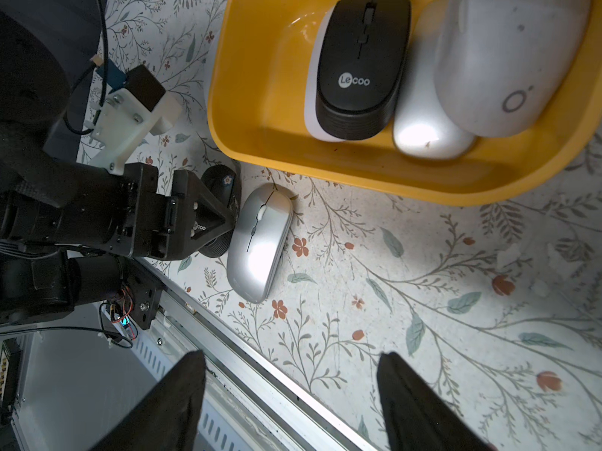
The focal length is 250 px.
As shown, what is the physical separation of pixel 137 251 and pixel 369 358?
0.201 metres

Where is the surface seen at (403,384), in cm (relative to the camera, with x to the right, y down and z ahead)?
(3.0, 4.4, 7.6)

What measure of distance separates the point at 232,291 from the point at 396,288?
0.585 feet

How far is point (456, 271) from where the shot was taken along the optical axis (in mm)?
190

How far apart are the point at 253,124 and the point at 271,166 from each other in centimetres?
9.4

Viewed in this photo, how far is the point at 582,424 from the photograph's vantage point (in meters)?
0.159

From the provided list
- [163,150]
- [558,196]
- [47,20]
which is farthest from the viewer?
[47,20]

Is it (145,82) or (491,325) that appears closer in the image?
(491,325)

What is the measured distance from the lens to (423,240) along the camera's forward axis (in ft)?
0.657

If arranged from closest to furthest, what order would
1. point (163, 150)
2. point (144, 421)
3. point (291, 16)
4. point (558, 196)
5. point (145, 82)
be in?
point (144, 421) < point (558, 196) < point (145, 82) < point (291, 16) < point (163, 150)

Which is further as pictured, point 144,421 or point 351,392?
point 351,392

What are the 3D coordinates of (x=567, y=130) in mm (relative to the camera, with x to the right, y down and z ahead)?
(124, -41, 120)

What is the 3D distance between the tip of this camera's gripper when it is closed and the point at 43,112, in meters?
0.148

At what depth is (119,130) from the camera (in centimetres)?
21.1

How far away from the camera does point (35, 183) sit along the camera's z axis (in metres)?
0.119

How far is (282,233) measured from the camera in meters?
0.241

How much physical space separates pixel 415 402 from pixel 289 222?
0.184m

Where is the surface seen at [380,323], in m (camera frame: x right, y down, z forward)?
(0.066, 0.076, 0.214)

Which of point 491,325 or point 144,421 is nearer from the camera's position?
point 144,421

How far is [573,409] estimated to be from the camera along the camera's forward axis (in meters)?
0.161

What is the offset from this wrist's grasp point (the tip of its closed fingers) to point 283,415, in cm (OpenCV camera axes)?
(-1.6, 12.8, 15.9)

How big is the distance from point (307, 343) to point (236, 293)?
96 millimetres

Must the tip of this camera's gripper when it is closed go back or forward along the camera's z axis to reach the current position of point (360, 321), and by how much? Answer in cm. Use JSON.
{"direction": "forward", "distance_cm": 12.6}

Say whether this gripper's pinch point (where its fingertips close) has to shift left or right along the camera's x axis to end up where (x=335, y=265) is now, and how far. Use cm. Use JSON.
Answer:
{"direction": "right", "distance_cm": 3.3}

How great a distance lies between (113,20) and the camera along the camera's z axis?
442 millimetres

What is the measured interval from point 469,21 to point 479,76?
0.087 ft

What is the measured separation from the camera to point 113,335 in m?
0.387
